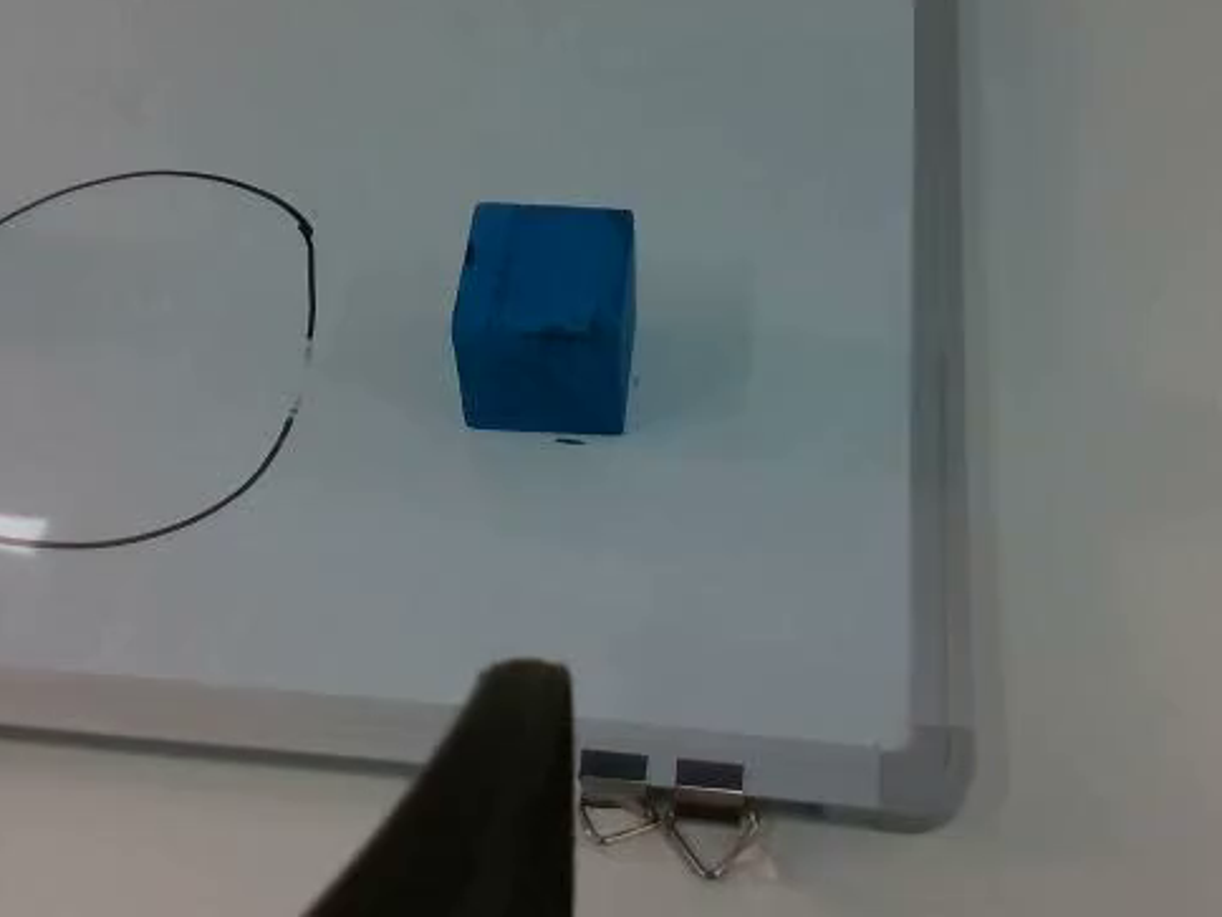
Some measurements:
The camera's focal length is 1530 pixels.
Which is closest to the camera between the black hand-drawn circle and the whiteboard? the whiteboard
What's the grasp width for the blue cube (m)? 0.052 m
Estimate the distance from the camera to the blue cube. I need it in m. 0.441 m
